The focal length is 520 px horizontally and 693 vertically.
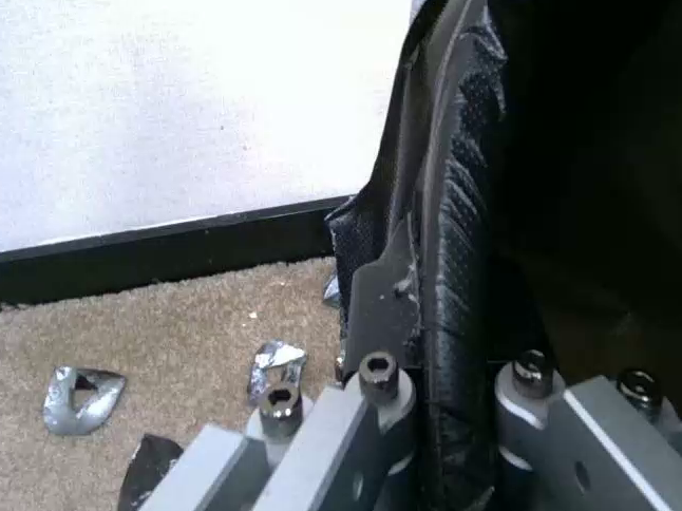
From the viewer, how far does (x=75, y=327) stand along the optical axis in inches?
20.71

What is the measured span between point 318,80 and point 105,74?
0.574ft

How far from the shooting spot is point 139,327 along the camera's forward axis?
1.718 ft

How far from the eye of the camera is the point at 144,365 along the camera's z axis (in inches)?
19.78

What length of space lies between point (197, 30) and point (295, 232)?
185 millimetres

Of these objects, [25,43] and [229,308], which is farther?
[229,308]

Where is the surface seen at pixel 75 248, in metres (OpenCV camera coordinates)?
(-0.252, -0.006, 0.514)

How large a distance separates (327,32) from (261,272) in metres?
0.209

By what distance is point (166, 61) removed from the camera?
432mm

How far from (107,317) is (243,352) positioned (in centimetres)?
14.1

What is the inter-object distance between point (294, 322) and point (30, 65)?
0.275 metres

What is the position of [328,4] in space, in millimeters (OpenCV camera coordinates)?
(-9, -158, 423)

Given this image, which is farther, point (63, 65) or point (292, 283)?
point (292, 283)

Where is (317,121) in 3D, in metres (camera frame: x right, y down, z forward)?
(-0.021, -0.095, 0.484)

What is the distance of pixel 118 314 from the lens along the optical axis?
0.532 m

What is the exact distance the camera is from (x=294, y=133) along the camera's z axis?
0.488 m

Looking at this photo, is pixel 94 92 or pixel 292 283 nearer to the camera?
pixel 94 92

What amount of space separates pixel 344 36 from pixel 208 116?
0.133 m

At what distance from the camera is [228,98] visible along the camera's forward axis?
0.459m

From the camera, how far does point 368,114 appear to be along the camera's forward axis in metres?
0.487

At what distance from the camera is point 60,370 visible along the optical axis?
0.496 m
